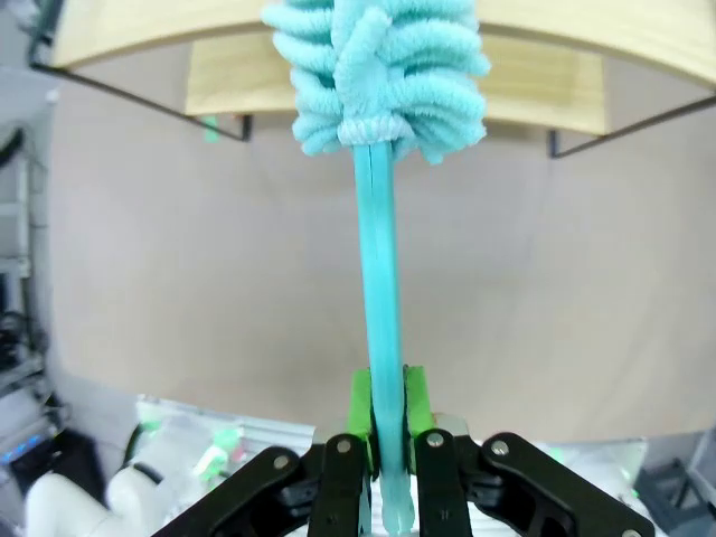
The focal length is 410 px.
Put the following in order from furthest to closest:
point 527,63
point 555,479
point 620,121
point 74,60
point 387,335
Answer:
point 620,121 → point 527,63 → point 74,60 → point 387,335 → point 555,479

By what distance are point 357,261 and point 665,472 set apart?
192.8 centimetres

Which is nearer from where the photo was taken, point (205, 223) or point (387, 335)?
point (387, 335)

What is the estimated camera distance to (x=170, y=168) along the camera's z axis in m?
0.521

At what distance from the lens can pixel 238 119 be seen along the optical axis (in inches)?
19.70

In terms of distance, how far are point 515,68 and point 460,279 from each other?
269mm

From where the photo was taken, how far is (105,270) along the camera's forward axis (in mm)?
558

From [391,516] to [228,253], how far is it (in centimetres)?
46.6

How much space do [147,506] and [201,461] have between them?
170mm

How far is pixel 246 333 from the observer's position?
544 mm

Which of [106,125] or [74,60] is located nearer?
[74,60]

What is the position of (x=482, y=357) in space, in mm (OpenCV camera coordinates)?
(158, 108, 513)

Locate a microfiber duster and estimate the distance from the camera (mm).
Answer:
[374, 67], 109 mm

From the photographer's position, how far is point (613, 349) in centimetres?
49.0

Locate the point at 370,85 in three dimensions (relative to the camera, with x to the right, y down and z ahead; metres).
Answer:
(0.002, -0.056, 0.110)

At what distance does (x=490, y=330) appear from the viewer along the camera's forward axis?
0.506 metres

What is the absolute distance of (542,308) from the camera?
0.494 meters

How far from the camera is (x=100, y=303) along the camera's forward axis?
1.868ft
